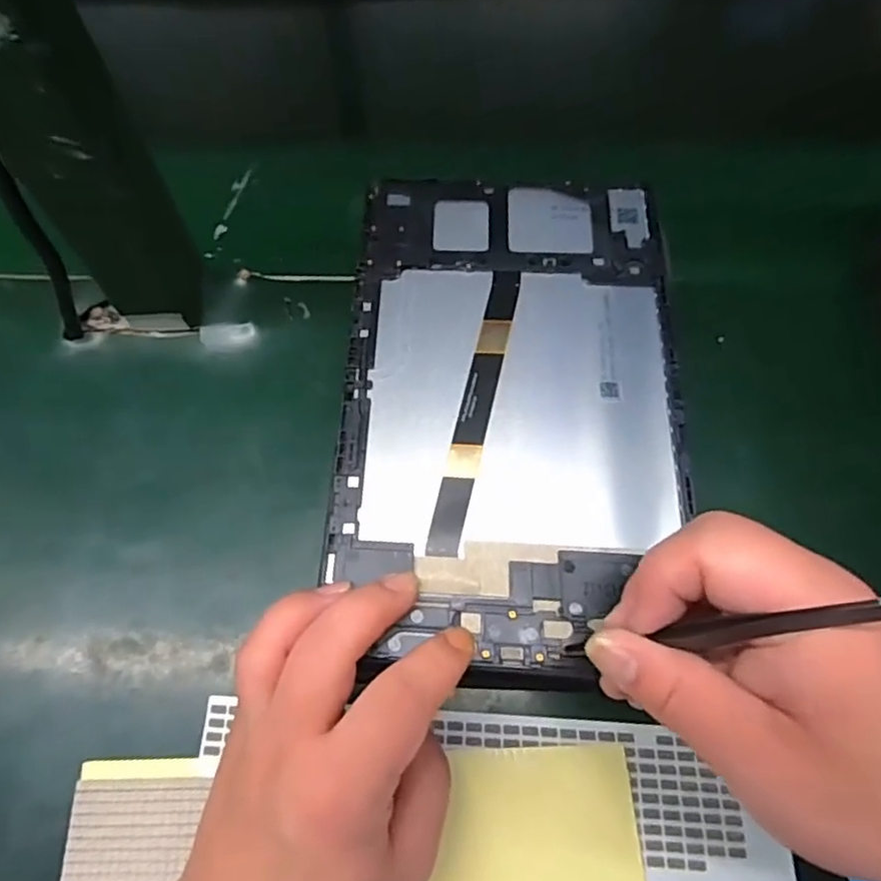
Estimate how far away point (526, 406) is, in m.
0.284
